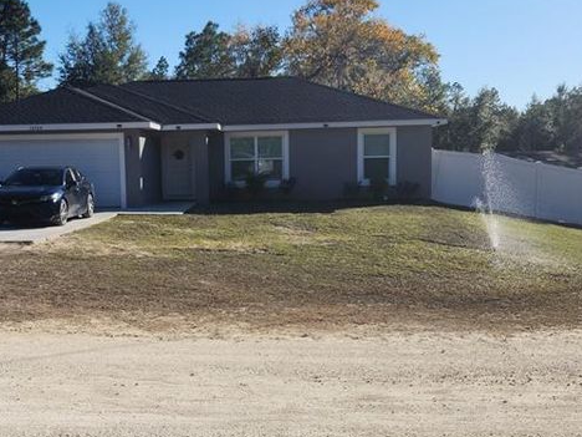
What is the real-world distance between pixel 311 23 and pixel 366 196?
28.7m

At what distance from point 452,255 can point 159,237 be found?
6.09 m

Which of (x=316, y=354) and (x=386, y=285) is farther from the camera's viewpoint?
(x=386, y=285)

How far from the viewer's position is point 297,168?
26706mm

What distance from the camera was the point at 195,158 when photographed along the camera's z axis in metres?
26.5

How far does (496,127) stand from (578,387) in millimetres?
41536

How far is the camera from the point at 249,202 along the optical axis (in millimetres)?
25704

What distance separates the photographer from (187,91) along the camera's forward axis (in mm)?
29815

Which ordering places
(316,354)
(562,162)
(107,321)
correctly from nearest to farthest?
(316,354), (107,321), (562,162)

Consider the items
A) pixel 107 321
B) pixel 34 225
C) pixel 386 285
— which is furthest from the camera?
pixel 34 225

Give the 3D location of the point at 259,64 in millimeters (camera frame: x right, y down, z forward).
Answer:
(-2158, -10113, 55228)

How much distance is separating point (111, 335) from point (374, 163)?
18404 mm

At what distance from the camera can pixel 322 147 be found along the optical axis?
26610mm

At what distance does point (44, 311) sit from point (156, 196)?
656 inches

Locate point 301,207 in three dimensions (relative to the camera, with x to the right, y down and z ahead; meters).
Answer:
(0.27, -0.31, 24.21)

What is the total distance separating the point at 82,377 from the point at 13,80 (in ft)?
166

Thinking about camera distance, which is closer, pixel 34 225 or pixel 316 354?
pixel 316 354

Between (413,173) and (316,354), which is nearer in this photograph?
(316,354)

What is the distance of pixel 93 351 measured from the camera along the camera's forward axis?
830 centimetres

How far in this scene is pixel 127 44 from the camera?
196 ft

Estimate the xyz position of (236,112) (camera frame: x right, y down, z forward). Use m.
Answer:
(-1.79, -3.43, 27.16)

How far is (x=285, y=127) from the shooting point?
26.2 metres

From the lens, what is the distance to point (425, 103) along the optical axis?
51129 mm
